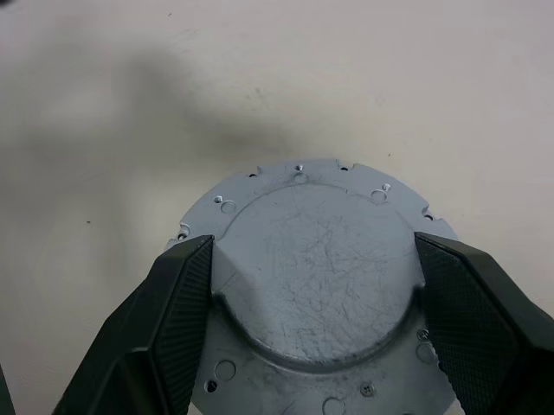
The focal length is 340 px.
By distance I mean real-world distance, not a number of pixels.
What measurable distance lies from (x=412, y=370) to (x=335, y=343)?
0.019 meters

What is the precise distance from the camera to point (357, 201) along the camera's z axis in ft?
0.346

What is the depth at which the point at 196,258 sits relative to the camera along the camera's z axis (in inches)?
3.20

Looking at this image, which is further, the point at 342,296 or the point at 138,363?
the point at 342,296

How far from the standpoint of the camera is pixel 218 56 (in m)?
0.194

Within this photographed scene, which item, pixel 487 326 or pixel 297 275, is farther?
pixel 297 275

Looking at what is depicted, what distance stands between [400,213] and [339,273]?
0.029m

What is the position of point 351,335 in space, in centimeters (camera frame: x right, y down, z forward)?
(1.9, 3.1, 8.3)

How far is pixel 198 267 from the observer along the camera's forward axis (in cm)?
8.3

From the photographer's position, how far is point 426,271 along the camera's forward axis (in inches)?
3.50

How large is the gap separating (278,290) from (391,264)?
0.104 feet

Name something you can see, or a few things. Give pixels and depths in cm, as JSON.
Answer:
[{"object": "lid", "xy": [316, 285], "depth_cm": 9.0}]

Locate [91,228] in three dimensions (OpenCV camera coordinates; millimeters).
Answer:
(-73, 8, 136)

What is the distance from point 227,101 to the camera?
0.179 meters

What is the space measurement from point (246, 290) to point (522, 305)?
6.0 cm

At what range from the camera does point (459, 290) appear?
0.237ft

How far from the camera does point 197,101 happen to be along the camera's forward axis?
0.590 feet
